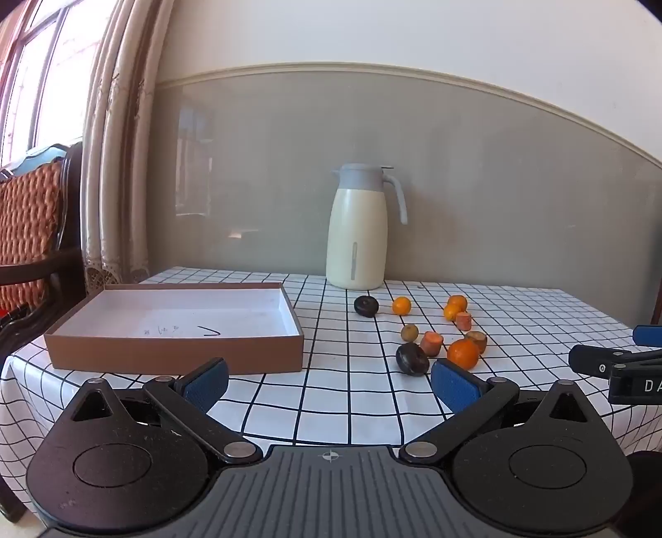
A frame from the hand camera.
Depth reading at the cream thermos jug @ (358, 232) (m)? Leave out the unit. 0.636
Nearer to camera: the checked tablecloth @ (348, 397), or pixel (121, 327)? checked tablecloth @ (348, 397)
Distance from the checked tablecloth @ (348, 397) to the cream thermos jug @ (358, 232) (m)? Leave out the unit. 0.403
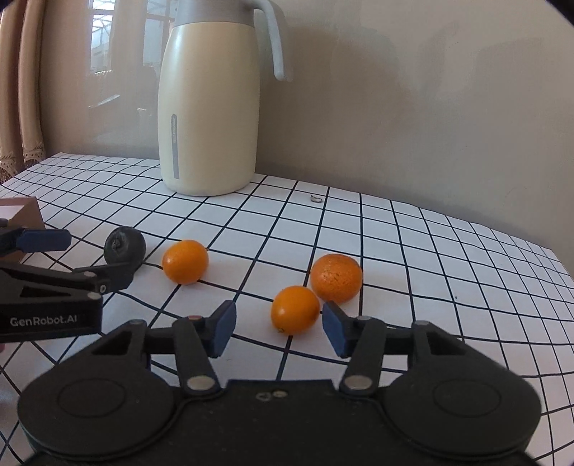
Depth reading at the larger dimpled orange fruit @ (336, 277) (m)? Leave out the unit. 0.182
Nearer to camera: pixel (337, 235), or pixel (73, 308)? pixel (73, 308)
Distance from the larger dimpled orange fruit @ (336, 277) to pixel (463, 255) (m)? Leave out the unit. 0.205
